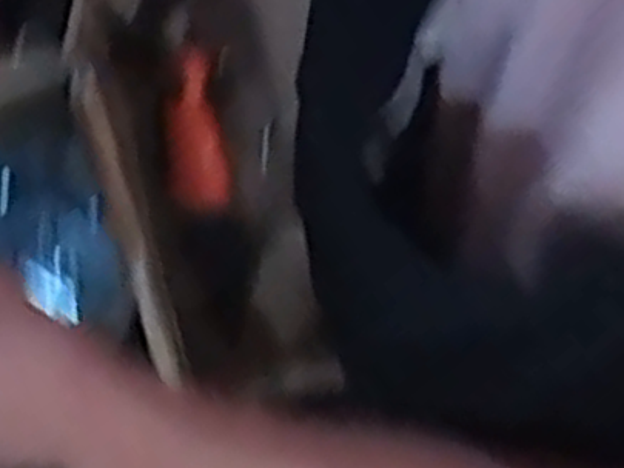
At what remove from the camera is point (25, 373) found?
0.507 m

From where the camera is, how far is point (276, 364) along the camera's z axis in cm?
82.1

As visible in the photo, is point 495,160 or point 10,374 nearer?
point 495,160

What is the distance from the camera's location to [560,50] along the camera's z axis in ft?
1.241

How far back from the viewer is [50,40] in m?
0.745

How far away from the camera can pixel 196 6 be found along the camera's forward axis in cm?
94.8

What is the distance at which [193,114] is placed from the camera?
0.894 m

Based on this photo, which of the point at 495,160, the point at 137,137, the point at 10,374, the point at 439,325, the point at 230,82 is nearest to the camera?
the point at 495,160

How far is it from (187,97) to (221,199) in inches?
3.16

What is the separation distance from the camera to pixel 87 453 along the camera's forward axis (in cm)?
51.3

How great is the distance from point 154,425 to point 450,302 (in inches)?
5.27

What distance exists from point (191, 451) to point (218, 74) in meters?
0.519

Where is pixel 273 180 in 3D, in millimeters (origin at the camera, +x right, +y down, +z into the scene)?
(-30, -42, 966)

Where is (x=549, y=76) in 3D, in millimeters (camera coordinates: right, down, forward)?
(72, -48, 384)

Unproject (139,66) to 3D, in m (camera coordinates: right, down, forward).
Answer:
(-0.132, -0.128, 0.938)

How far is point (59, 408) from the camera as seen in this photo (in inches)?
20.01

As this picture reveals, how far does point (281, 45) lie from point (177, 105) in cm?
12.3

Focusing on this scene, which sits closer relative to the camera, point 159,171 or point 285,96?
point 159,171

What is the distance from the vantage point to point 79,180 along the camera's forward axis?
2.540 ft

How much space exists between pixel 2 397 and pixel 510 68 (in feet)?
0.857

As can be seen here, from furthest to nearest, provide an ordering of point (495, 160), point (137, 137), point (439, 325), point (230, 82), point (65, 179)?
point (230, 82) → point (137, 137) → point (65, 179) → point (439, 325) → point (495, 160)

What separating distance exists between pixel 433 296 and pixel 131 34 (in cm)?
54.5

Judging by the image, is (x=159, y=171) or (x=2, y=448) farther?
(x=159, y=171)
